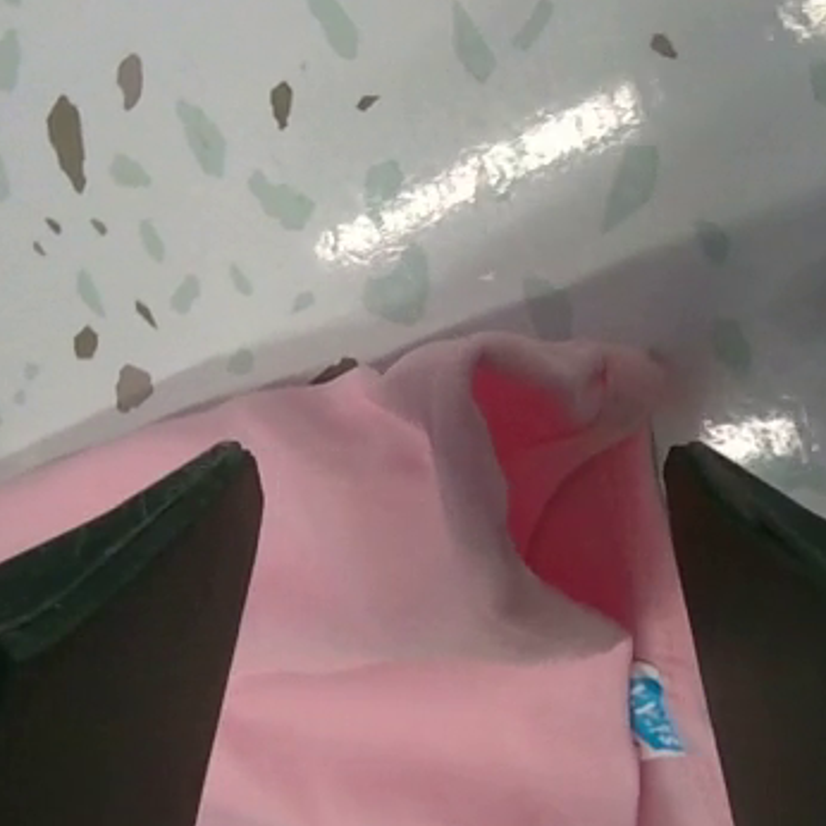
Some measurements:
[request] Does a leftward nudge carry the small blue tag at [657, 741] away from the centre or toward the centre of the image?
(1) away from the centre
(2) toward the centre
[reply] 2
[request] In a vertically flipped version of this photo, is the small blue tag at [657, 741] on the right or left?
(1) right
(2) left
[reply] 1
